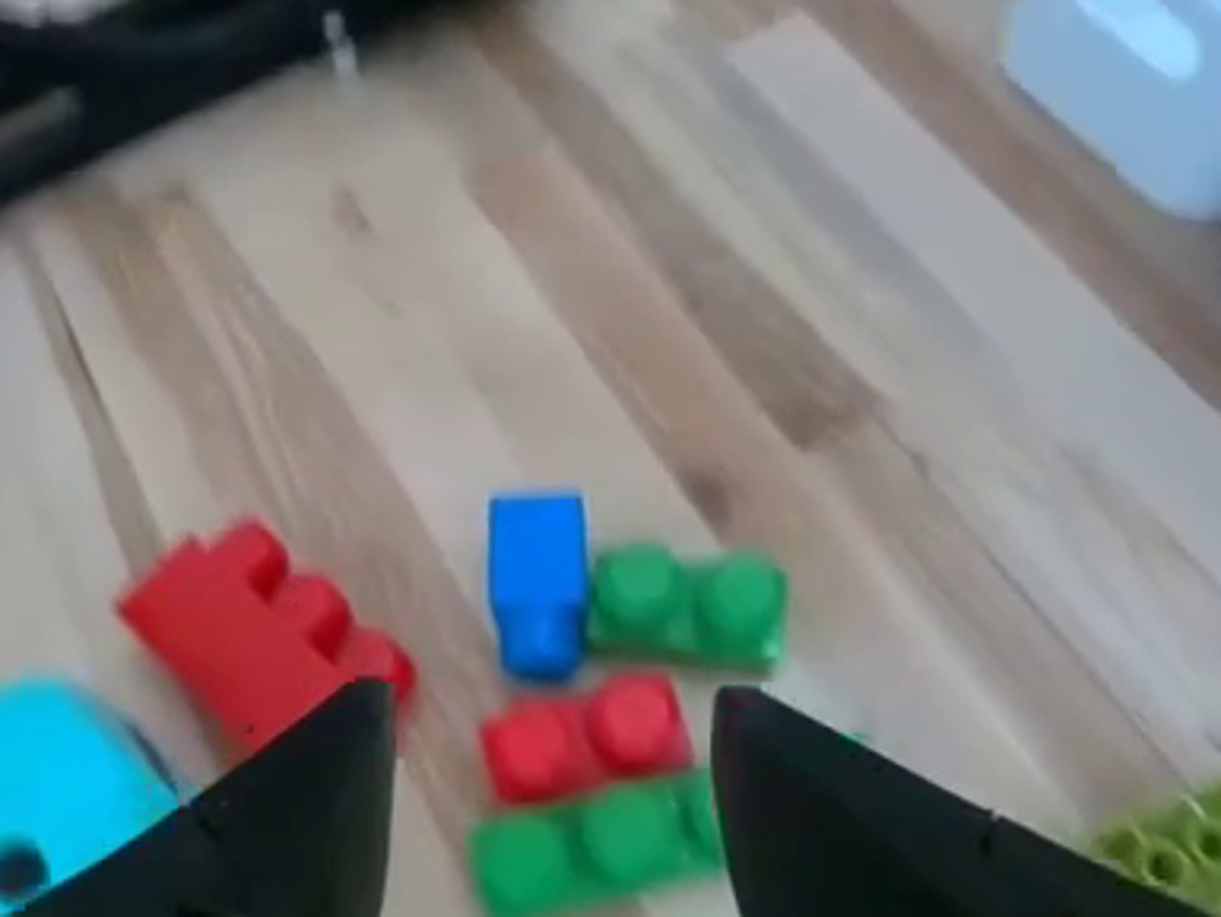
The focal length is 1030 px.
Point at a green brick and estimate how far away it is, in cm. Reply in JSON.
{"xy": [594, 848], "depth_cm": 29.5}
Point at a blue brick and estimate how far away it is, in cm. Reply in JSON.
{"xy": [537, 563], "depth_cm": 33.5}
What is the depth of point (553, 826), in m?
0.301
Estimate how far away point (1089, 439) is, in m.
0.363
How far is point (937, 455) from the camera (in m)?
0.367
